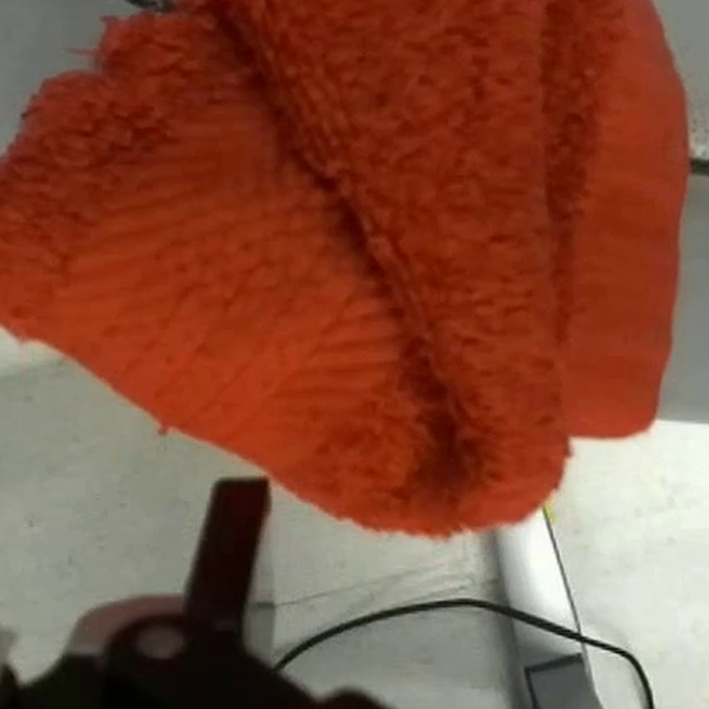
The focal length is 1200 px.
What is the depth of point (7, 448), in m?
1.196
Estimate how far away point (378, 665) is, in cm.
131.8
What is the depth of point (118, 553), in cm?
124.7
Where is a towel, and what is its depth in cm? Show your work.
Position in the image: (322, 217)
Endpoints: (108, 25), (675, 276)
Apparent span = sqrt((675 - 108)^2 + (276 - 25)^2) = 620 px
Physical span ≈ 10.0 cm
Distance from the camera = focal length * physical span / apparent span = 1200 * 10.0 / 620 = 19.4 cm
